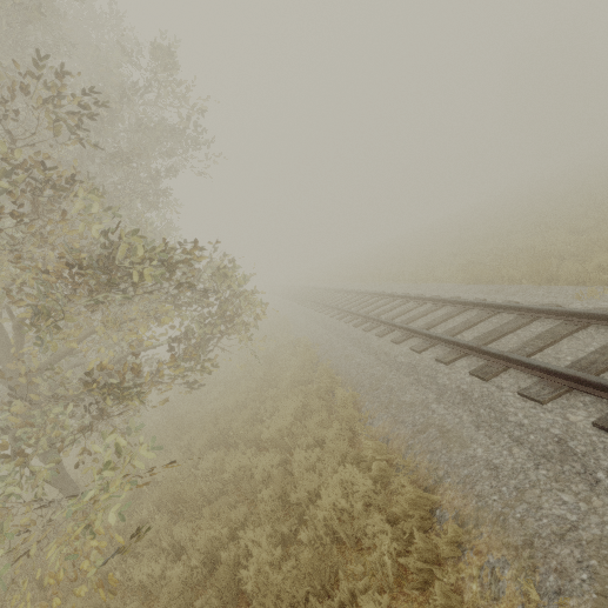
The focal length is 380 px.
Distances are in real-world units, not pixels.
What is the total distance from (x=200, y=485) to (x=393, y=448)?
354cm

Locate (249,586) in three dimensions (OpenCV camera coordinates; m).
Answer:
(-0.60, 3.07, 4.33)

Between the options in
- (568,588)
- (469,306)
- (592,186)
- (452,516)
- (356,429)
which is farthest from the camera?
(592,186)

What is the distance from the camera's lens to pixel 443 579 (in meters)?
3.91

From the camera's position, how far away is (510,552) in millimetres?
3492

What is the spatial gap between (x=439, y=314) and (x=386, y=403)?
393cm

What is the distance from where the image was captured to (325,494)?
16.7 ft

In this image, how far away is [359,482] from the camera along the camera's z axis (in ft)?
17.7

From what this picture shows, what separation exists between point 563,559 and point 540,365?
2.57 meters

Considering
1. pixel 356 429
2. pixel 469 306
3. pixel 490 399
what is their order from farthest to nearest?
pixel 469 306 > pixel 356 429 > pixel 490 399

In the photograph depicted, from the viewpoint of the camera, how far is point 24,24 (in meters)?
7.76

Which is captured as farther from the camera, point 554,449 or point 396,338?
point 396,338

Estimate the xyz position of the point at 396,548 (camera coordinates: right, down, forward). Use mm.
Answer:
(972, 2566, 4195)

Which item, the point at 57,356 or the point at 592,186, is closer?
the point at 57,356

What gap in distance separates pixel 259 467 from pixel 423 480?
291 cm

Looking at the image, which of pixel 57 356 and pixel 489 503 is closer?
pixel 489 503

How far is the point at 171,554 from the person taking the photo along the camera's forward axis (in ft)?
19.1

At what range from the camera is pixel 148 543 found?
6.20m

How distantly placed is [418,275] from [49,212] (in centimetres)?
1410

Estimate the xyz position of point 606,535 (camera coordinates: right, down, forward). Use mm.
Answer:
(2391, 1823, 3190)
